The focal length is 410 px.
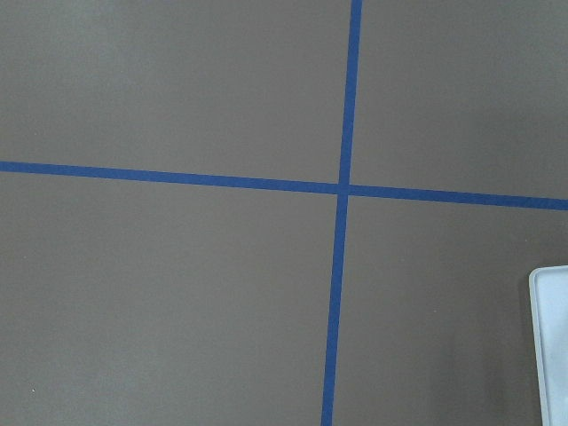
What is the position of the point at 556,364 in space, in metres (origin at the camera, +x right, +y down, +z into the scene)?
(0.241, 0.132, 0.362)

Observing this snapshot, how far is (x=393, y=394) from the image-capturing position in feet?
1.227

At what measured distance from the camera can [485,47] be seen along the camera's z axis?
376mm

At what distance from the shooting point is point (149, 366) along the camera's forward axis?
38.6cm

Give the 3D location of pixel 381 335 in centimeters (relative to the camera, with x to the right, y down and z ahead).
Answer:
(8.8, 10.9, 37.6)

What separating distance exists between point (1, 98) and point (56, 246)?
0.157 meters

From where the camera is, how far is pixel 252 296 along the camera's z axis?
38.3 centimetres

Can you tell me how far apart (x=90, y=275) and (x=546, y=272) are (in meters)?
0.417

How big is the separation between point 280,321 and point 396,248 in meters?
0.126

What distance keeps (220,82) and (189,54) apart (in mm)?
41

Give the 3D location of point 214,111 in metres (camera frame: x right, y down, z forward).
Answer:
(-0.066, -0.098, 0.390)

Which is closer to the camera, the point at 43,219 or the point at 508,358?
the point at 508,358

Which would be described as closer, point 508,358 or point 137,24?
point 508,358

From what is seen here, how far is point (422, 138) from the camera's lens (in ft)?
1.240

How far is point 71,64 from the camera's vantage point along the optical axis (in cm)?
40.0

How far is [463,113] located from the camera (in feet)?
1.233

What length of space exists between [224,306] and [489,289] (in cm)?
24.1

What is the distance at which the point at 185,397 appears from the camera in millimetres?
383

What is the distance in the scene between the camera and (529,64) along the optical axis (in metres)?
0.373

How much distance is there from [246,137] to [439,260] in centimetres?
21.1
